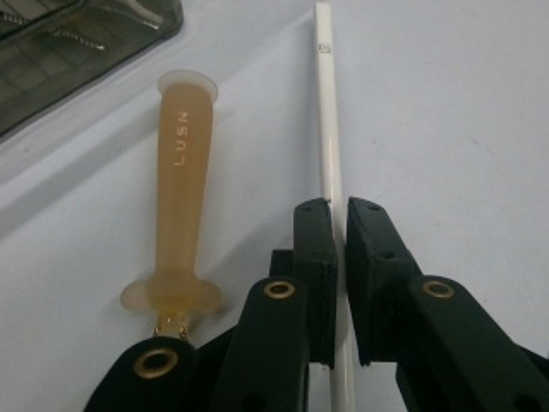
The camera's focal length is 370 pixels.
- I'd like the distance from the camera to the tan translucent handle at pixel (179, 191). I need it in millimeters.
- 118 mm.
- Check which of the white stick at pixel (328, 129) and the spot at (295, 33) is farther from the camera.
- The spot at (295, 33).
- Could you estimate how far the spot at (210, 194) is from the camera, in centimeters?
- 13.3 cm.
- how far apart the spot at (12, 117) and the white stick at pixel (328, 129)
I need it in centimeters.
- 10.8 cm.
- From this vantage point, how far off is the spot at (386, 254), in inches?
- 3.0 in.
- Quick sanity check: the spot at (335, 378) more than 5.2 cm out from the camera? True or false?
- True.
